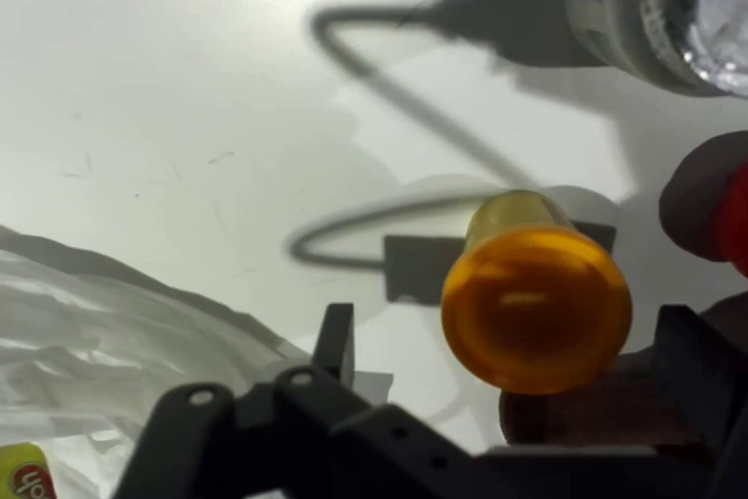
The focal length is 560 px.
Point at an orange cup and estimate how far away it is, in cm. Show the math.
Position in the image: (537, 312)
Opposite edges: (466, 369), (589, 238)
Apparent size = sqrt((589 - 466)**2 + (369 - 238)**2) = 180 px
True size ~ 5.1 cm
Depth = focal length * true size / apparent size = 560 * 5.1 / 180 = 15.9 cm
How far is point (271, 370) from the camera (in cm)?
22.7
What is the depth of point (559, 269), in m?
0.147
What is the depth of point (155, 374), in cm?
19.4
